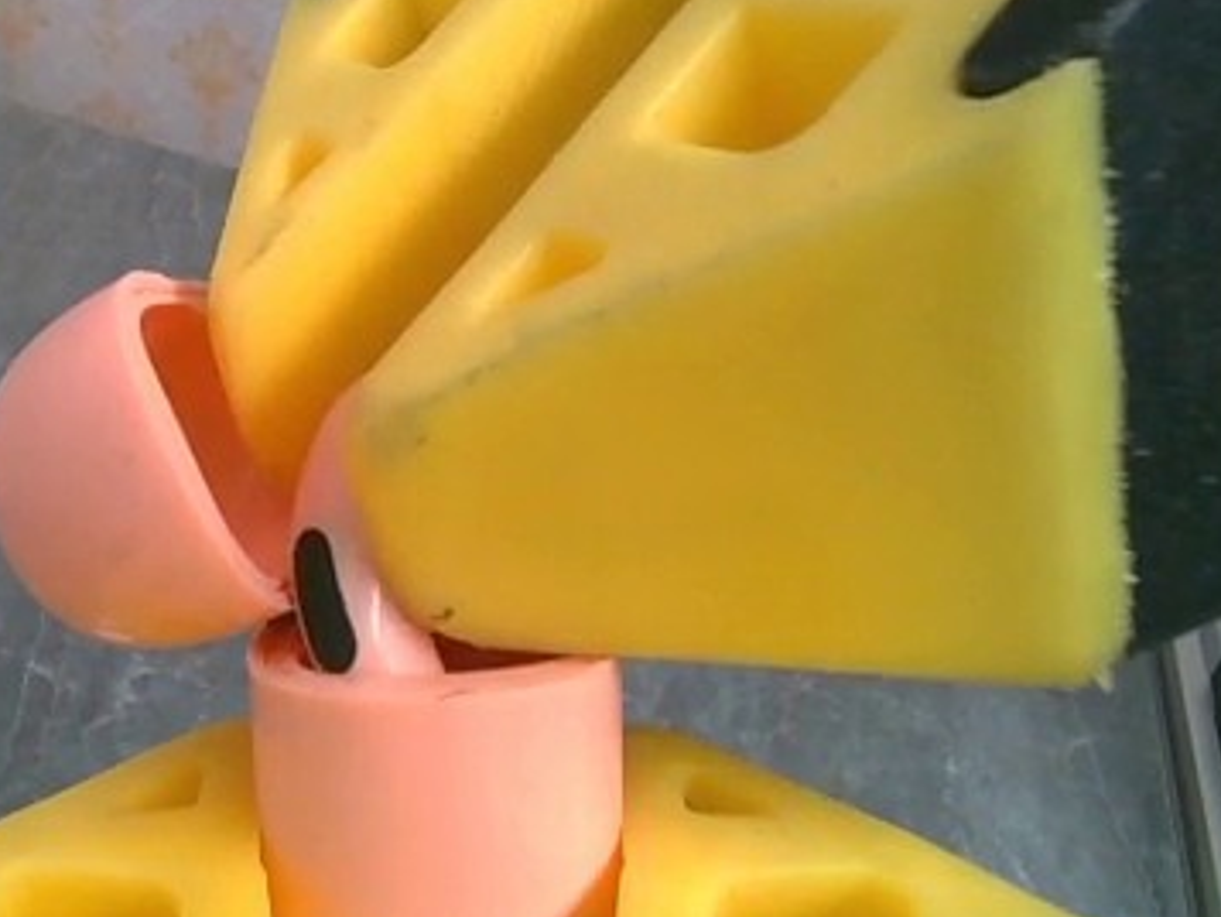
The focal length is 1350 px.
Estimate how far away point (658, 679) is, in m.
0.466
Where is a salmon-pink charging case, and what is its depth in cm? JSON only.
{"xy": [138, 518], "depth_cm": 6.7}
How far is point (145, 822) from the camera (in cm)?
7.3
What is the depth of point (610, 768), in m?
0.071
